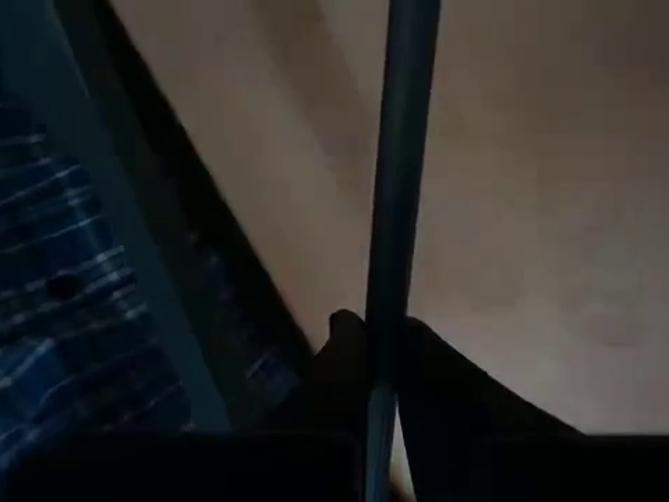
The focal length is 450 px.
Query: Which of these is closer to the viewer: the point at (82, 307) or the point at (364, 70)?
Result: the point at (364, 70)
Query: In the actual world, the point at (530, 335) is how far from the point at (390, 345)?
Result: 17 centimetres
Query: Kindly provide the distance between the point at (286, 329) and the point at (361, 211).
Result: 16 centimetres
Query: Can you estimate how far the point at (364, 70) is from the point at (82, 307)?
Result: 24 centimetres
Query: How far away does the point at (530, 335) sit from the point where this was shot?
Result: 23 centimetres
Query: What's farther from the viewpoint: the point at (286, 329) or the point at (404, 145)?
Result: the point at (286, 329)
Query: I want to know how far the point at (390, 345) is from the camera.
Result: 9 centimetres
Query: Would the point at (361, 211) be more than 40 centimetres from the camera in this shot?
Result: no
